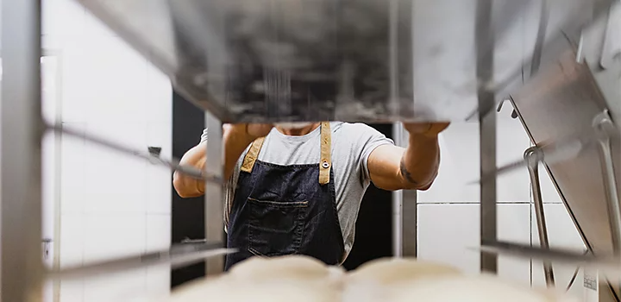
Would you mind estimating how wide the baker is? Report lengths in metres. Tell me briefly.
The baker: about 0.45 m.

